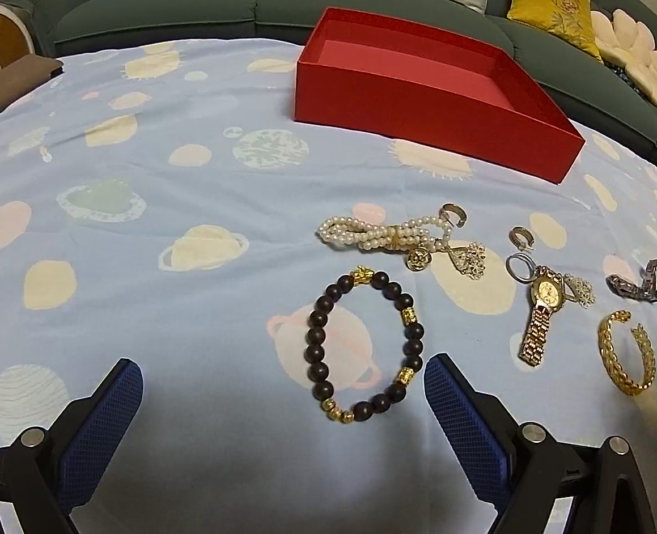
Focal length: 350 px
Query: What is the distance between the camera and the gold watch @ (542,317)?
Result: Looks like 169 mm.
Query: Estimate how far from the lens the desk @ (113,156) is.
Result: 211 mm.
Query: Estimate how far from the lens the red box @ (426,93) is.
Result: Its depth is about 218 mm.
Query: How far away from the viewer does pixel (24,181) sit?
Result: 186 mm from the camera.
Query: Figure out whether pixel (58,275) or pixel (223,476) is nearer the camera.
Result: Pixel (223,476) is nearer the lens.
Query: Pixel (501,160) is how far from the camera?
Result: Pixel (501,160) sits about 253 mm away.
